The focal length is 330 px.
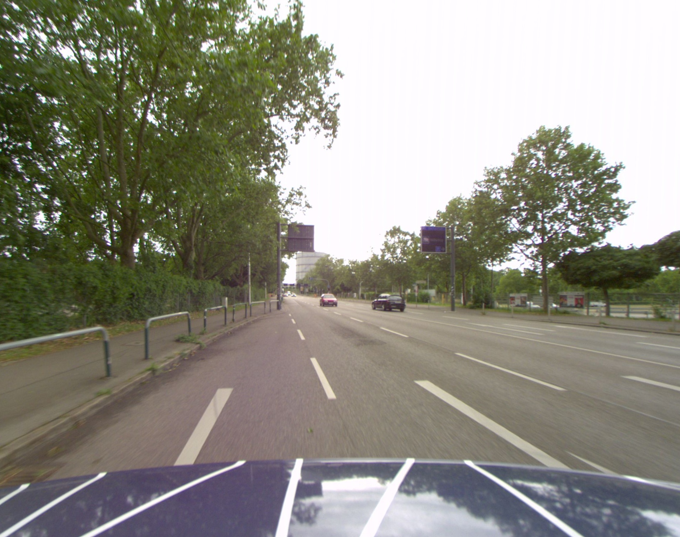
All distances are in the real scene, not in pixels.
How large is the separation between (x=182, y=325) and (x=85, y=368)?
8.51m

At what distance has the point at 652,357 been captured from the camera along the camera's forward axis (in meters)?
8.69

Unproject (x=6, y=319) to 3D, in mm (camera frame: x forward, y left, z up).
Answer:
(7050, 8251, -1236)

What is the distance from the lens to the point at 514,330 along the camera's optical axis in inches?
544

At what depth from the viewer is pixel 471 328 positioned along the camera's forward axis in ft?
47.0

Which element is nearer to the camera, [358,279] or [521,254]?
[521,254]

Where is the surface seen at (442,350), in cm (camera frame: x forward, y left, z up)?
(896, -263, -219)

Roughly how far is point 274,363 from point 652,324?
1877 centimetres

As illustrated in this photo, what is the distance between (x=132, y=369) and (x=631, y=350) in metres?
12.4

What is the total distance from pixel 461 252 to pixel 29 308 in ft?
118

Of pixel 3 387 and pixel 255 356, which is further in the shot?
pixel 255 356

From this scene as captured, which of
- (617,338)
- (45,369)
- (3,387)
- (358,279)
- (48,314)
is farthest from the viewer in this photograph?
(358,279)

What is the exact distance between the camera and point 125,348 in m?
8.36

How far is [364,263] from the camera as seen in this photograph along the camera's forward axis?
219ft

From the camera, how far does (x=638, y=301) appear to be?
21.5m

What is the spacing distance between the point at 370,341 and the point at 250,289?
2653 cm

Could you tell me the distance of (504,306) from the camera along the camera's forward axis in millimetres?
32447

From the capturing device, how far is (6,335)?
6.88 m

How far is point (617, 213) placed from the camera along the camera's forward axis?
76.8 feet

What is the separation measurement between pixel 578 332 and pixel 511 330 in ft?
8.37

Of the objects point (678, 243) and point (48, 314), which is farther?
point (678, 243)

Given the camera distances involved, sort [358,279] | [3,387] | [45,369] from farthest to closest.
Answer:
[358,279]
[45,369]
[3,387]

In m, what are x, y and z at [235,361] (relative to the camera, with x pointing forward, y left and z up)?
(7.85, 2.69, -2.34)
